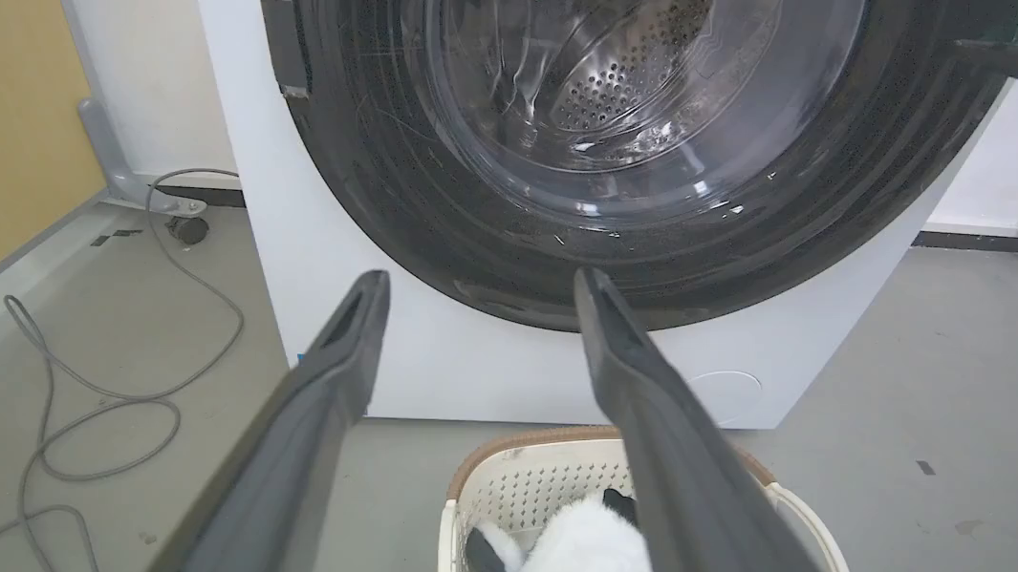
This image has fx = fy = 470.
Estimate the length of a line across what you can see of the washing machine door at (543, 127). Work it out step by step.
True span ≈ 48.1 cm
Endpoints: (297, 127), (975, 127)
Span in pixels = 975 - 297 = 678 px
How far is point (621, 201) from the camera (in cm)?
43.5
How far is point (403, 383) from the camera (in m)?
0.54
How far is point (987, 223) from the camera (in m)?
1.03
